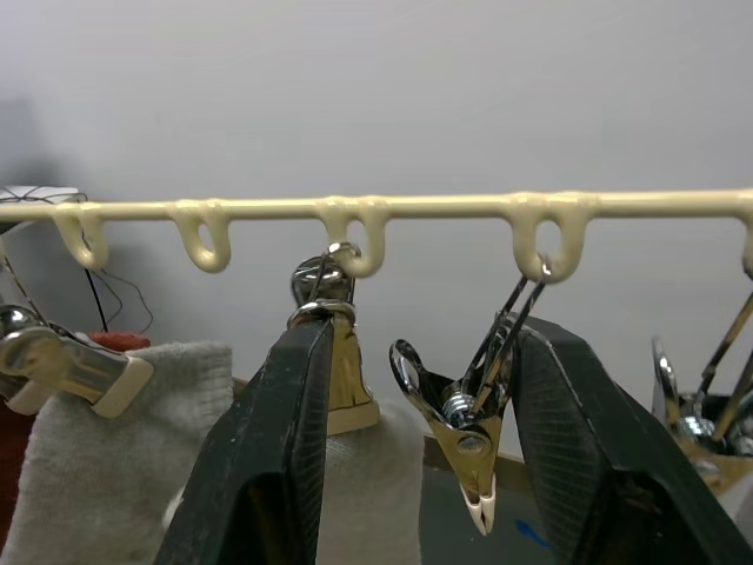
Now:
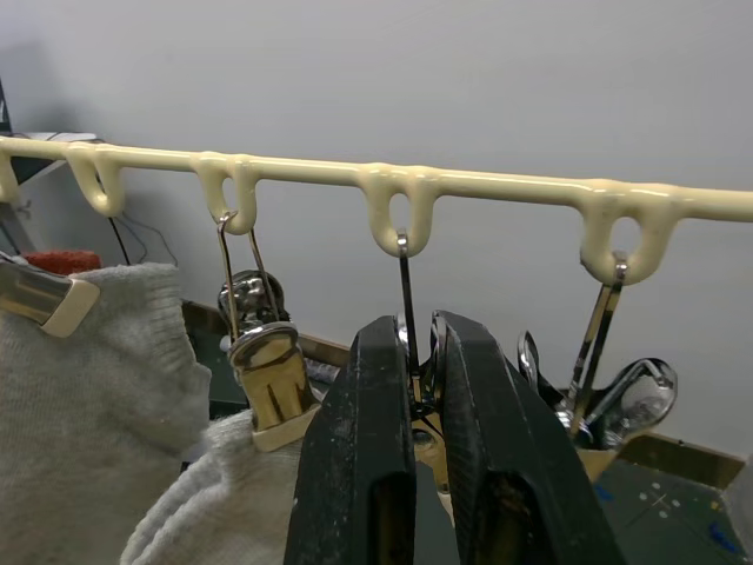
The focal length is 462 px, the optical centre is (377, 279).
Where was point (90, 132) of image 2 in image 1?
[71, 186]
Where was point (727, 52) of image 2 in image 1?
[687, 124]
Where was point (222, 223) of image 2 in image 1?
moved
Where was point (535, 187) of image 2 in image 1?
moved
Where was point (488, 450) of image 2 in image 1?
on the gripper
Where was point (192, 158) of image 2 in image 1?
moved
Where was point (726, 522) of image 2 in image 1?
out of view
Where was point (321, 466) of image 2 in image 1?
on the gripper
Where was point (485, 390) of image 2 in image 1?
on the gripper
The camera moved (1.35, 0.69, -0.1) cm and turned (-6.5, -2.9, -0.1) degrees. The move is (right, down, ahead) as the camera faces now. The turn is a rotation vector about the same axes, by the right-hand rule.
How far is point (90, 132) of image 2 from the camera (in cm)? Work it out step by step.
Match in image 1: (71, 186)
Lens distortion: small
With the camera's turn undone = (71, 186) rotated by (6.5, 2.9, 0.1) degrees = (95, 133)
Shift in x = 95 - 90 = 5 px, too small to triangulate
Estimated depth ≈ 94.5 cm
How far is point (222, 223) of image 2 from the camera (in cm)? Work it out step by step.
Match in image 1: it moved, so can't triangulate
Estimated depth ≈ 13.9 cm
